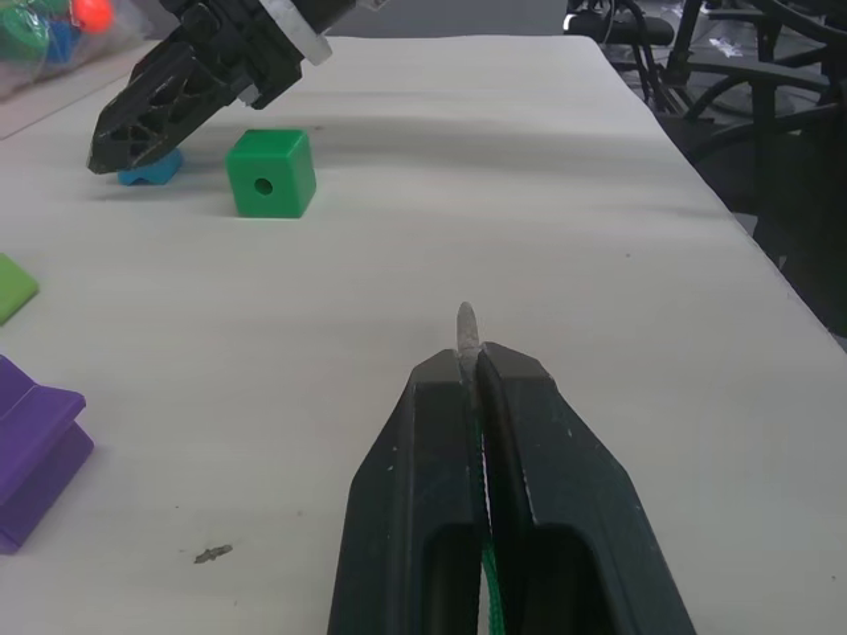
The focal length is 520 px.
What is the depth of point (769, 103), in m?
0.820
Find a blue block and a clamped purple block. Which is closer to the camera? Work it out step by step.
Blue block: at (156, 172), depth ≈ 24.7 cm
Clamped purple block: at (45, 446), depth ≈ 11.5 cm
Depths: 11.5 < 24.7
Answer: clamped purple block
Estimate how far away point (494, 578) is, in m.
0.069
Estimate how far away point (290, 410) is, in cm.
14.2
